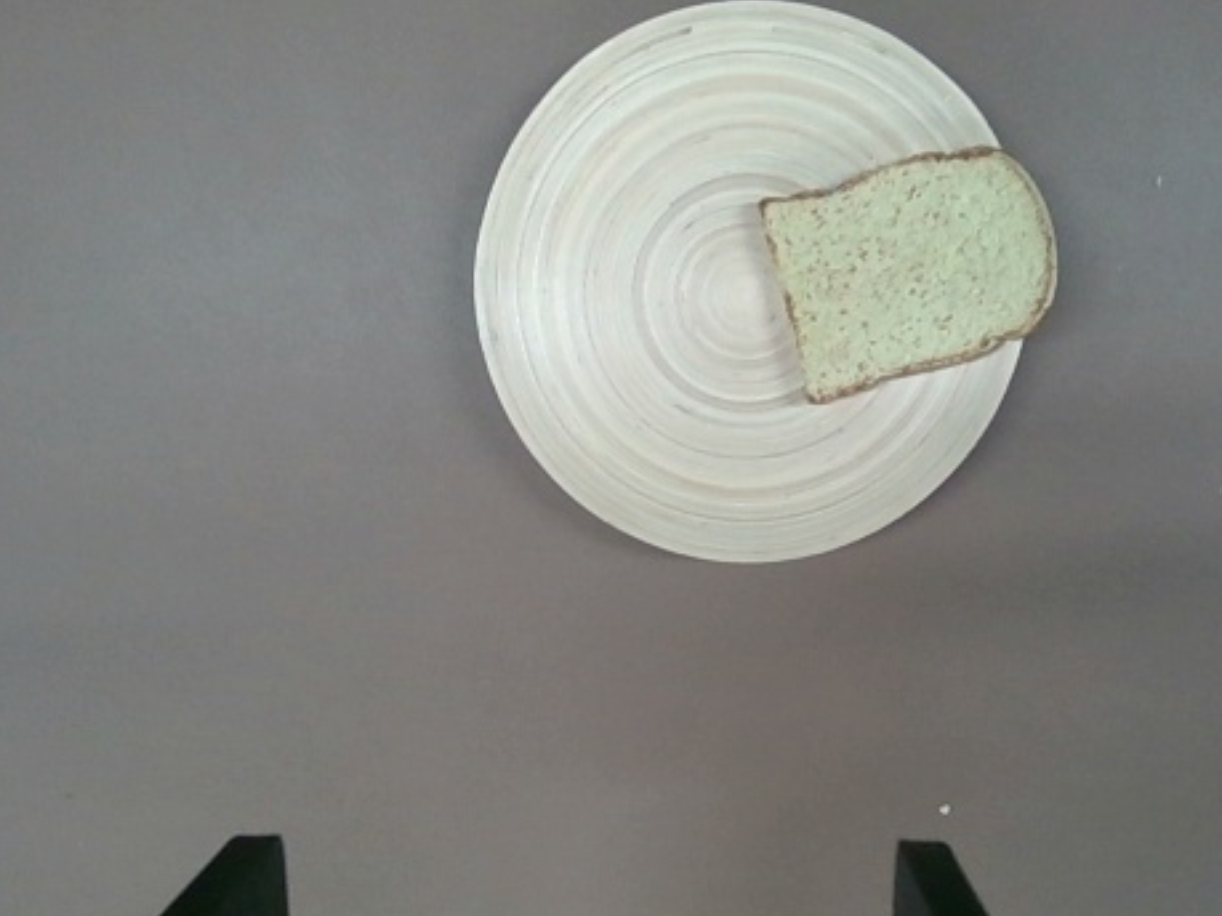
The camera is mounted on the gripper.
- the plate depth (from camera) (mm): 604
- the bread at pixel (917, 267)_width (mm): 142
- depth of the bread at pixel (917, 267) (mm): 553
